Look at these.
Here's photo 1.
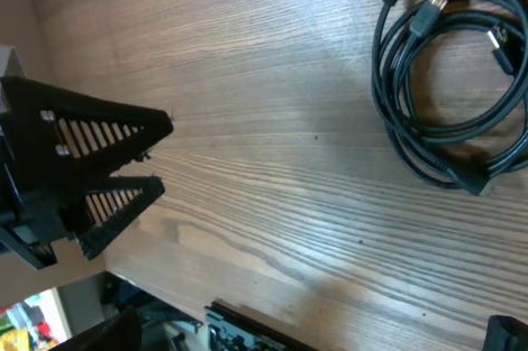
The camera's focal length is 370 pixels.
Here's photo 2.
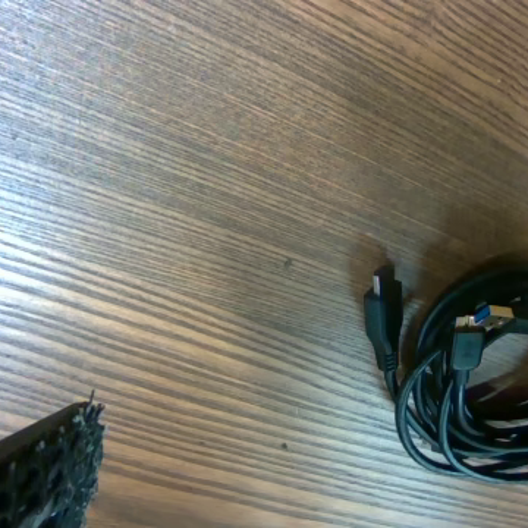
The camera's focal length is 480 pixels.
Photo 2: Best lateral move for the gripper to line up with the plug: right.
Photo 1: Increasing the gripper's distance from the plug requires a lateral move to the left.
